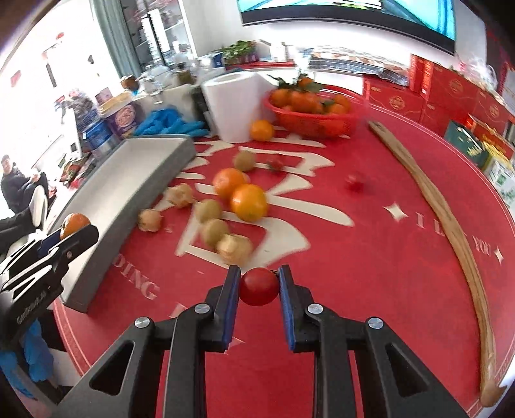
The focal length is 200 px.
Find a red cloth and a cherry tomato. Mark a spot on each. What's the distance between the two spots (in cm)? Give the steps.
Red cloth: pixel (370, 257), depth: about 15.4 cm
Cherry tomato: pixel (258, 287), depth: about 10.4 cm
Offset across the image: about 9.9 cm
Depth offset = 15.4 - 10.4 = 5.0 cm
Straight-line distance = sqrt(offset across the image^2 + depth offset^2) = sqrt(9.9^2 + 5.0^2) = 11.1 cm
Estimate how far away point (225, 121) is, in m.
0.263
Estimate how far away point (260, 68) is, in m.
1.303
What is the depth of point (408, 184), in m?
0.194
